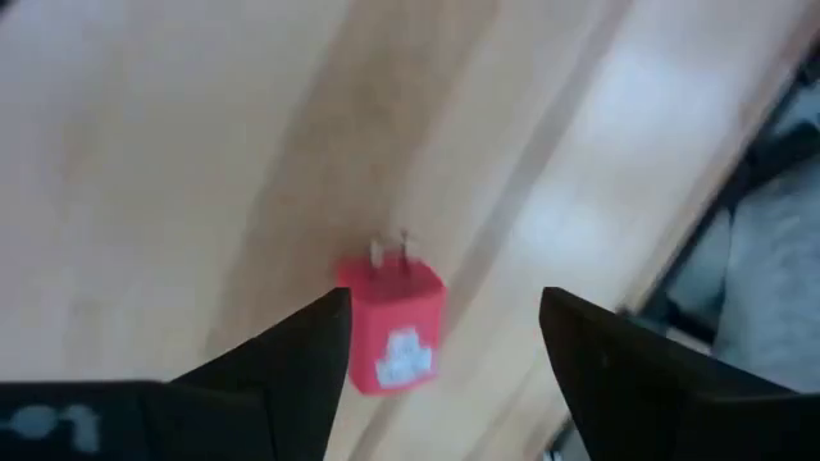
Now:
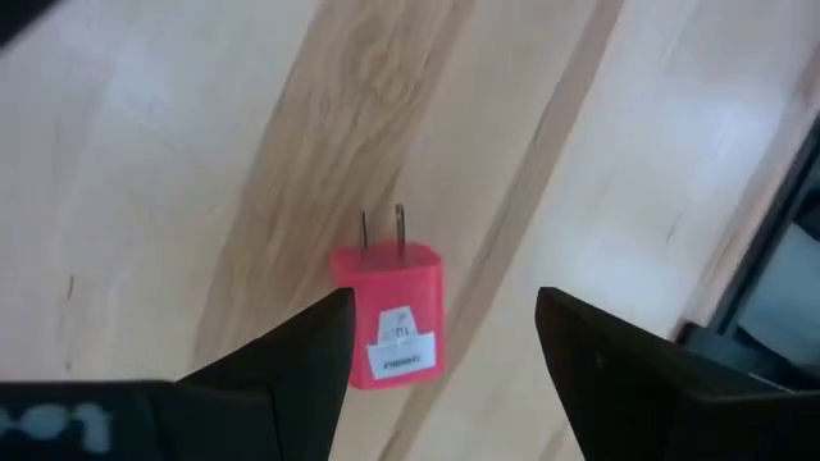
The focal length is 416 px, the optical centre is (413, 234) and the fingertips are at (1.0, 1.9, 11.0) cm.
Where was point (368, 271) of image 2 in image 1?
[377, 292]
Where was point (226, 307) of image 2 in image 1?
[235, 314]
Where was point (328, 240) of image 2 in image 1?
[334, 254]
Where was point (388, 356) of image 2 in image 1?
[393, 368]
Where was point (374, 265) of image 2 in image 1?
[382, 287]
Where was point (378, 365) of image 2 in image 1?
[384, 375]
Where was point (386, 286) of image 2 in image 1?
[394, 306]
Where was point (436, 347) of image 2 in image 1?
[432, 358]
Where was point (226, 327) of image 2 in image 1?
[236, 330]
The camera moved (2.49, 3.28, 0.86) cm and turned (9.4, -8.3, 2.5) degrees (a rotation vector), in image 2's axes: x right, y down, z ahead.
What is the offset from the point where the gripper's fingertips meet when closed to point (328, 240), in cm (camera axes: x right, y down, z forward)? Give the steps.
Match in image 1: (334, 254)
Lens distortion: small
With the camera's turn undone = (334, 254) rotated by (-9.4, 8.3, -2.5) degrees = (397, 325)
Parallax in y = 325 − 240 = 85 px
Pixels from centre = 325 − 234 = 91 px
Depth = (focal length × move down − pixels from centre × move ahead) / parallax = (416 × 3.28 − 91 × 0.86) / 85 = (1364.48 − 78.26) / 85 = 1286.22 / 85 = 15.1 cm
Right of the camera = (x − centre x) × depth / focal length = (328 − 413) × 15.1 / 416 = -3.1 cm
Down from the camera = (y − centre y) × depth / focal length = (240 − 234) × 15.1 / 416 = 0.2 cm
Offset = (right, down, depth) − fingertips = (-3.1, 0.2, 15.1) − (1.0, 1.9, 11.0) = (-4.1, -1.7, 4.1) cm
Is that point where the fingertips would close? no
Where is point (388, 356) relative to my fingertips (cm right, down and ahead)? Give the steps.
Match in image 1: (393, 368)
Lens distortion: small
With the camera's turn undone = (393, 368) rotated by (-9.4, 8.3, -2.5) degrees = (462, 449)
Parallax in y = 449 − 356 = 93 px
Pixels from centre = 449 − 234 = 215 px
Depth = (focal length × move down − pixels from centre × move ahead) / parallax = (416 × 3.28 − 215 × 0.86) / 93 = (1364.48 − 184.9) / 93 = 1179.58 / 93 = 12.7 cm
Right of the camera = (x − centre x) × depth / focal length = (388 − 413) × 12.7 / 416 = -0.8 cm
Down from the camera = (y − centre y) × depth / focal length = (356 − 234) × 12.7 / 416 = 3.7 cm
Offset = (right, down, depth) − fingertips = (-0.8, 3.7, 12.7) − (1.0, 1.9, 11.0) = (-1.8, 1.8, 1.7) cm
Is that point where the fingertips would close? no
